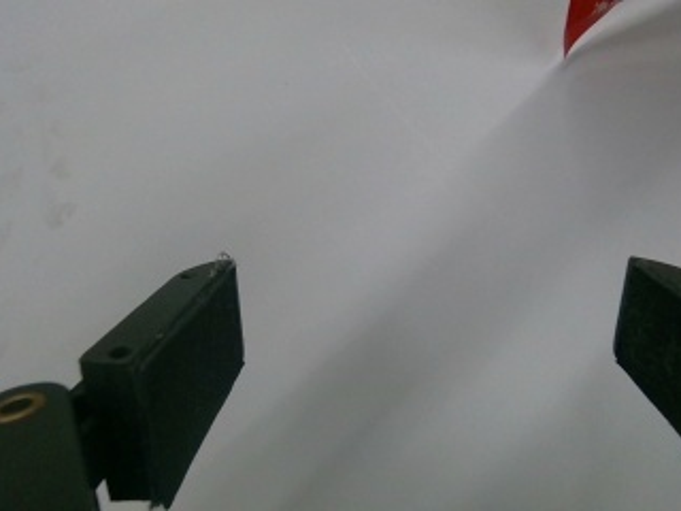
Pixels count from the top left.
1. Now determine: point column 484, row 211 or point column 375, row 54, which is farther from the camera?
point column 375, row 54
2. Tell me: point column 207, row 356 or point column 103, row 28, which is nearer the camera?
point column 207, row 356
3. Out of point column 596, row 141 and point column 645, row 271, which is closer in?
point column 645, row 271
